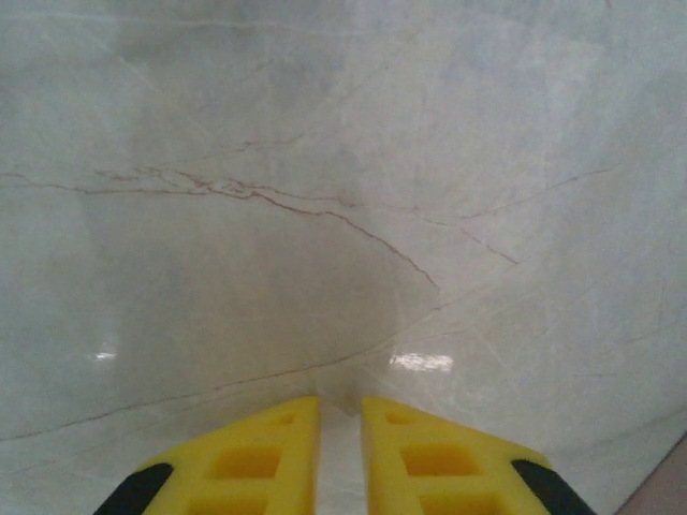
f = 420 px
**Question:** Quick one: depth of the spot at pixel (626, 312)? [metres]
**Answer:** Around 0.100 m.

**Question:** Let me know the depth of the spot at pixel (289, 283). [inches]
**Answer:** Depth: 3.0 in.

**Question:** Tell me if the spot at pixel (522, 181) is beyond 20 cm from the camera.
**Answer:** Nope

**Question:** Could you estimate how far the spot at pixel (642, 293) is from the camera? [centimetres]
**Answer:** The depth is 9.8 cm.

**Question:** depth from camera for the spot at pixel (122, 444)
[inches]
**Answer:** Depth: 3.4 in.

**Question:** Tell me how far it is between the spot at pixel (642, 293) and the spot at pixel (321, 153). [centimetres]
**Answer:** They're about 8.4 cm apart.

